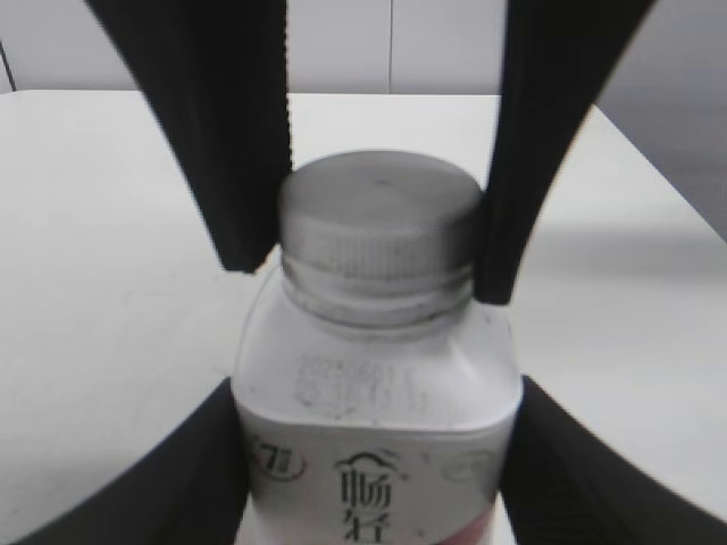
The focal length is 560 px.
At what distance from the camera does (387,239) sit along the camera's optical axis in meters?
0.089

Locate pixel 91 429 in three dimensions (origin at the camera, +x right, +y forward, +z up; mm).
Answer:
(-105, 217, -68)

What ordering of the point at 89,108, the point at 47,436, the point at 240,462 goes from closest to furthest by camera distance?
the point at 240,462 < the point at 47,436 < the point at 89,108

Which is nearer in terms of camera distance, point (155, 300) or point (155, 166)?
point (155, 300)

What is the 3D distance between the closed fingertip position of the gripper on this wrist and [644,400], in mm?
155

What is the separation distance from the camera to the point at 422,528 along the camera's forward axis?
10.7 cm

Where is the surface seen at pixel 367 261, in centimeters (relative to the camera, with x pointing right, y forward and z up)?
(0.1, 9.1, -0.1)

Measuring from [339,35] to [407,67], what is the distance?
0.239 ft

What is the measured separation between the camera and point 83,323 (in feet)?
0.886

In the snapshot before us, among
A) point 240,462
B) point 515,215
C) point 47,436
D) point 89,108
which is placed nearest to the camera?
point 515,215

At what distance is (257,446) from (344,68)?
1.662ft

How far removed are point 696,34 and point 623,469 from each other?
0.555m

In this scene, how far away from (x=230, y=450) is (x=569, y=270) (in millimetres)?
245

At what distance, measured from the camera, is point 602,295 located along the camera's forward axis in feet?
0.931

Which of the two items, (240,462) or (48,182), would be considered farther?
(48,182)

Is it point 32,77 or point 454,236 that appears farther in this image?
point 32,77

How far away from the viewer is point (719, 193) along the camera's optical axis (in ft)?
1.953

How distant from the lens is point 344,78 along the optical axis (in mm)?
564

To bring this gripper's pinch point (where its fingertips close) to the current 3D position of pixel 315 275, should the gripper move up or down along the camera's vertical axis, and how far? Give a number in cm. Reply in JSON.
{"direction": "up", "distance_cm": 3.2}

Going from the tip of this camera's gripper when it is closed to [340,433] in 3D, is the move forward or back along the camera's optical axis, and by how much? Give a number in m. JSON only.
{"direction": "back", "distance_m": 0.023}

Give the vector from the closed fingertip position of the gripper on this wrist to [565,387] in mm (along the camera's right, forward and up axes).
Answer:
(80, 112, -20)

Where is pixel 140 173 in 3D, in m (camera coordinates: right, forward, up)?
(-0.164, 0.413, 0.059)

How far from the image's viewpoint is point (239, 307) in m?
0.279

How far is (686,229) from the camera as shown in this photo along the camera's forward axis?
33.7cm

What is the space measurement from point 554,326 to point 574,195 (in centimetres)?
14.3

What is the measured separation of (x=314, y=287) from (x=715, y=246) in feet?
1.003

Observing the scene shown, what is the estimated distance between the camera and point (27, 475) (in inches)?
7.88
